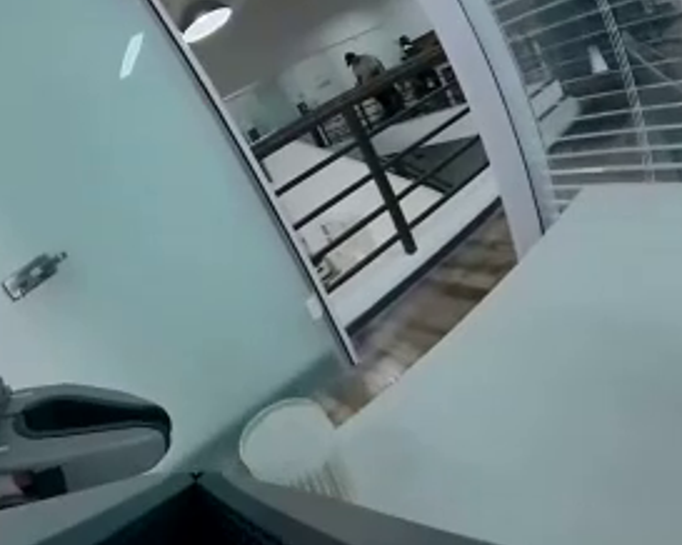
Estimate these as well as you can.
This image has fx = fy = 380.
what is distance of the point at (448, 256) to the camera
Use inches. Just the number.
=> 82.4
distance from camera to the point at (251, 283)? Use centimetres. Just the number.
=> 128.9
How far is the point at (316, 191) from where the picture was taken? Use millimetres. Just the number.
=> 2579
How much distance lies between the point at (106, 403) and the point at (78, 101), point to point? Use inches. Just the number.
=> 44.8
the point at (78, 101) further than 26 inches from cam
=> yes
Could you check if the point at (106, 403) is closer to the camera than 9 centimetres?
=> no
